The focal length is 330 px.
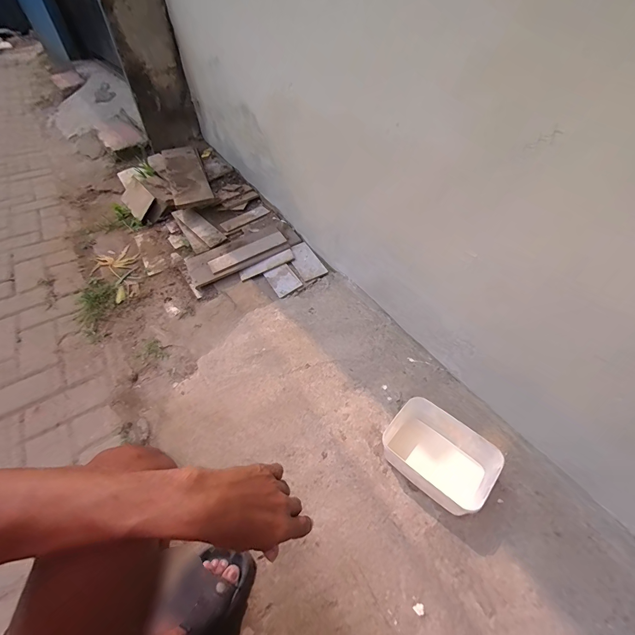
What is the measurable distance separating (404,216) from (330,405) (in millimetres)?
474

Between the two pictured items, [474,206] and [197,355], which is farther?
[197,355]

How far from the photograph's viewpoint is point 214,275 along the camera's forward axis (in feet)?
3.77

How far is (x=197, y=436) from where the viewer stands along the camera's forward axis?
79.0 cm

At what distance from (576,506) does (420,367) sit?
38.9cm

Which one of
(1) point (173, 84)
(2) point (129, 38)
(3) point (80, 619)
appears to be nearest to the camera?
(3) point (80, 619)

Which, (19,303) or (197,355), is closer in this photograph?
(197,355)

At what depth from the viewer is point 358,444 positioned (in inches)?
28.77

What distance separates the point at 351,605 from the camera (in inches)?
21.91

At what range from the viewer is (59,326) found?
1.10 m

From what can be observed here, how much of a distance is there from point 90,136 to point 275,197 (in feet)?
5.92

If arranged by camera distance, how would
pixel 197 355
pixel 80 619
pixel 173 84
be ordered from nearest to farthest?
1. pixel 80 619
2. pixel 197 355
3. pixel 173 84

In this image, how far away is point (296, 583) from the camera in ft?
1.94

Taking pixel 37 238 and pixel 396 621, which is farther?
pixel 37 238

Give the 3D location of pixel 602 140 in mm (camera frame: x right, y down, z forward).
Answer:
(409, -254, 477)

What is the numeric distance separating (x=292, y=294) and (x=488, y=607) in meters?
0.84

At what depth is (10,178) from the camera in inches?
82.06

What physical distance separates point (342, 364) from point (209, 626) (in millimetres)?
560

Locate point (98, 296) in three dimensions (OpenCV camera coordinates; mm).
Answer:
(-794, -76, 1203)

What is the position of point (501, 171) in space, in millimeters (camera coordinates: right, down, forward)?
(311, -247, 561)

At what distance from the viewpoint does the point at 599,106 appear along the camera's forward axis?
0.46m

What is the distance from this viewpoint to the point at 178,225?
1415 mm

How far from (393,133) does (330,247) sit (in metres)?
0.46
